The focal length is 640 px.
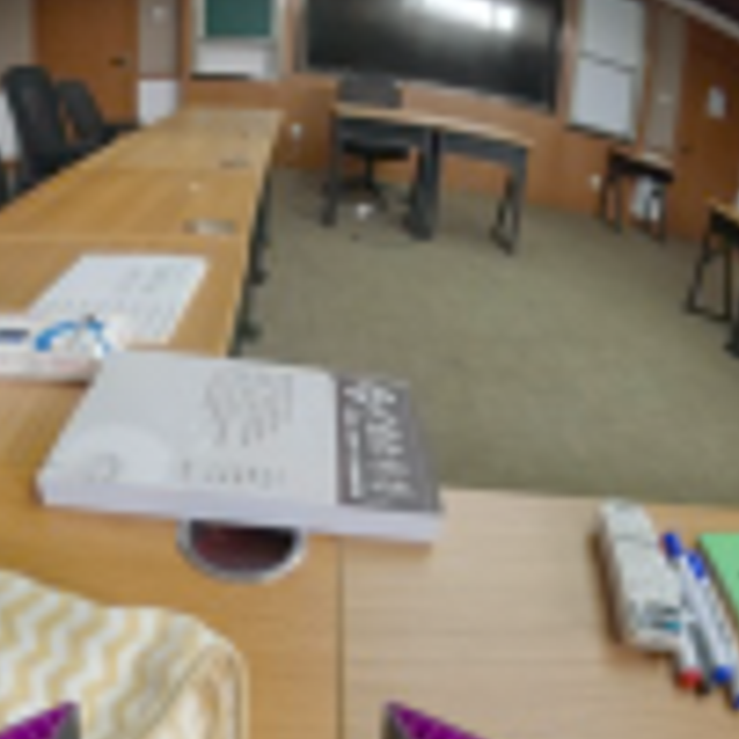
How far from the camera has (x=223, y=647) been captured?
27.3 centimetres

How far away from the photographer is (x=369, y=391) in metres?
0.58

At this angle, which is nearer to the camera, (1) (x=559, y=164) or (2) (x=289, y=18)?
(2) (x=289, y=18)

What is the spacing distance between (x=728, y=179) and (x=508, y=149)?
379.7 centimetres

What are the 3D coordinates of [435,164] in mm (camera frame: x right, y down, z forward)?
(436, -1243, 3745)

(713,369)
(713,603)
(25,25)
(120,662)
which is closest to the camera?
(120,662)

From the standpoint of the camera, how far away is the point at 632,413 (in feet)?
7.77

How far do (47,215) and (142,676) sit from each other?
104.5 cm

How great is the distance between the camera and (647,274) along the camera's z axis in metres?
4.38

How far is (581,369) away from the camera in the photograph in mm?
2617

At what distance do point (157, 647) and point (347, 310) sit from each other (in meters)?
2.50

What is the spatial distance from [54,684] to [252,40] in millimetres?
5461

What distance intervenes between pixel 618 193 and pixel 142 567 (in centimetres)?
616.8

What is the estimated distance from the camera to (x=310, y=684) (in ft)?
1.06

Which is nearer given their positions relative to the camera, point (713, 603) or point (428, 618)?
point (428, 618)

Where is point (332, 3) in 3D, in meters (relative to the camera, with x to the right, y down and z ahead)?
(-0.133, -3.073, 4.708)

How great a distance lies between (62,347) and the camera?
558mm

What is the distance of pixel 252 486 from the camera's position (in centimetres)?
42.8

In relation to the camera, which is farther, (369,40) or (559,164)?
(559,164)

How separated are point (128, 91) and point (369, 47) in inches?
80.94

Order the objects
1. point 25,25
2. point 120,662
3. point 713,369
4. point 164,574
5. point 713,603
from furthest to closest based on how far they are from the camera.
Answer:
point 25,25, point 713,369, point 713,603, point 164,574, point 120,662

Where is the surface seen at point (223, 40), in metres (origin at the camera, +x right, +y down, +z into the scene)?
(-1.052, -2.799, 4.754)

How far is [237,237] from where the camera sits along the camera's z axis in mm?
1022
